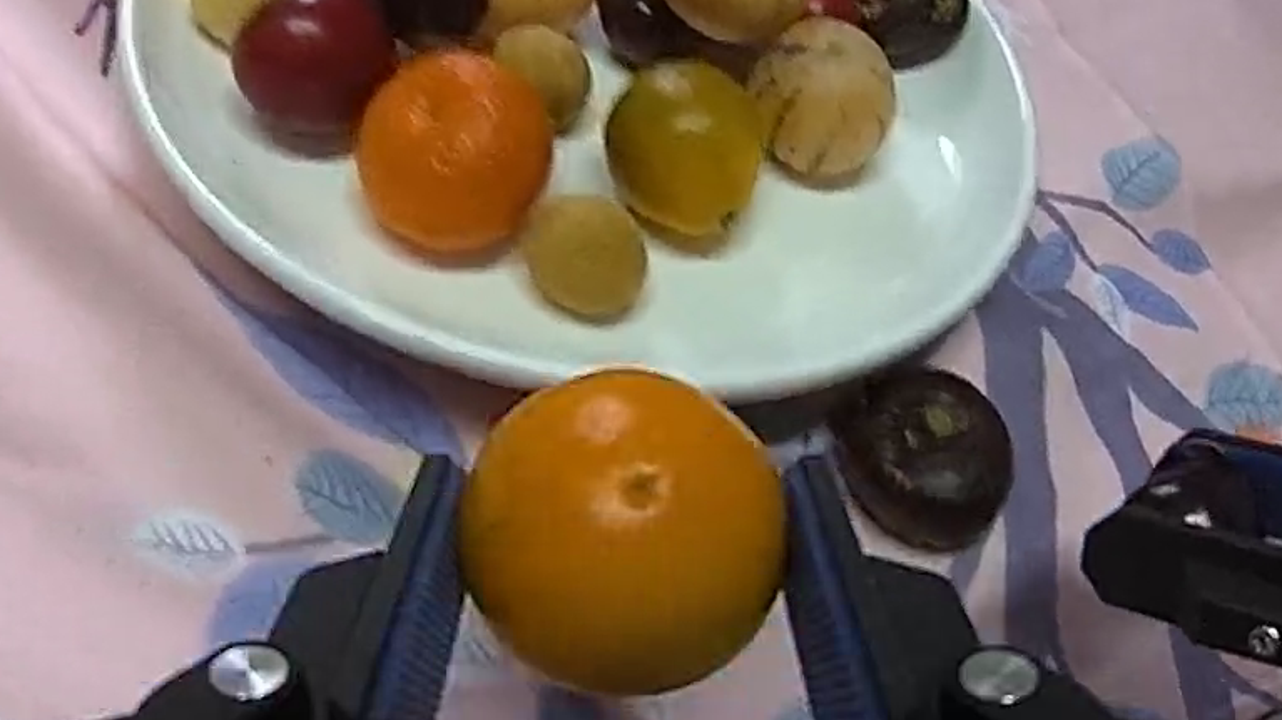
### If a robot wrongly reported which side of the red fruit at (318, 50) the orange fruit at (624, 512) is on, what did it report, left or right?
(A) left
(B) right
A

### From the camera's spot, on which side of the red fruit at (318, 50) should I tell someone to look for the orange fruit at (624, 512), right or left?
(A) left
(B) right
B

